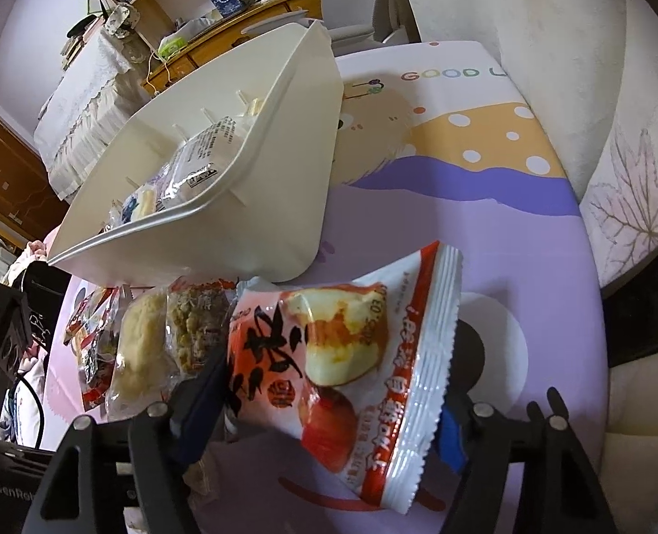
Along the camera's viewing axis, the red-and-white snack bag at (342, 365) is 0.080 metres out.
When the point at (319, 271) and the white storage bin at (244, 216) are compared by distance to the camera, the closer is the white storage bin at (244, 216).
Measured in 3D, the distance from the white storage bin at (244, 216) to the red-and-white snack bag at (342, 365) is 0.067 metres.
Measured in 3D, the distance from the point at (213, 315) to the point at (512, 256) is 0.167 metres.
